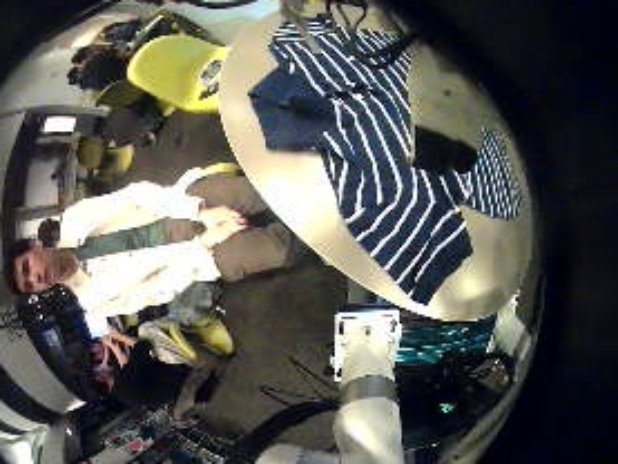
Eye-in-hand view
How far is the spot at x=315, y=179 from where the picture was taken? Answer in a sentence. -> The range from the camera to the spot at x=315, y=179 is 26.2 centimetres.
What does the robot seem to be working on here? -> Probably folding or handling a striped garment
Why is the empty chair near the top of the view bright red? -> It isn't red; it's yellow.
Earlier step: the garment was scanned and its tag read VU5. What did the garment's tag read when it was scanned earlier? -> VU5
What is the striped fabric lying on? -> It is lying on a round, light-colored table.
